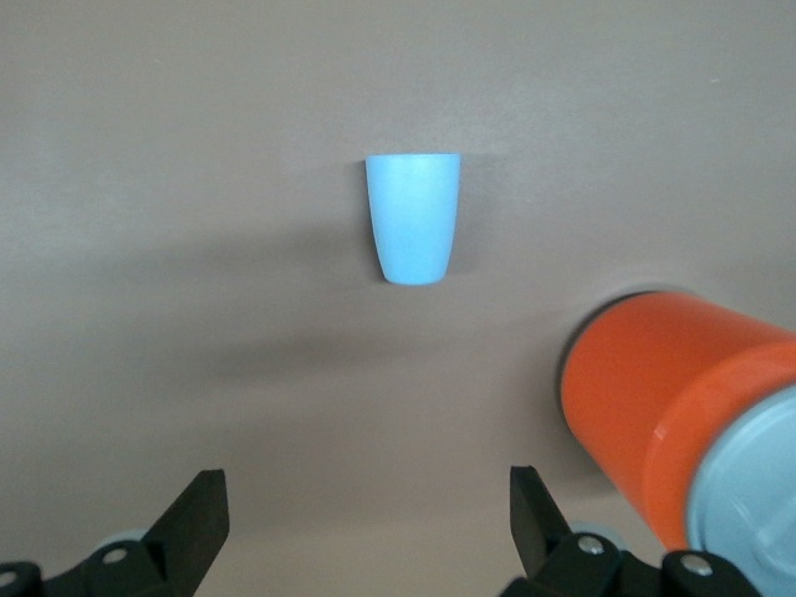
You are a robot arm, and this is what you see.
1. How far is the orange can from where the picture was taken? [m]
The depth of the orange can is 0.342 m.
2. Determine the axial distance between the fingertips and the cup located at (x=413, y=187). [m]
Along the tool axis, the cup located at (x=413, y=187) sits beyond the tool tip by 0.215 m.
3. Does aligning the hand with the orange can involve moving right?
Yes
4. What side-to-side motion aligns the claw with the cup located at (x=413, y=187)? [m]
The side-to-side move that centers the gripper on the cup located at (x=413, y=187) is 0.022 m right.
5. State the up/down offset of the cup located at (x=413, y=187) from the gripper's pointing line in the tool frame. [m]
In the eye-in-hand camera, the up/down gap between the gripper's aim and the cup located at (x=413, y=187) is 0.121 m up.
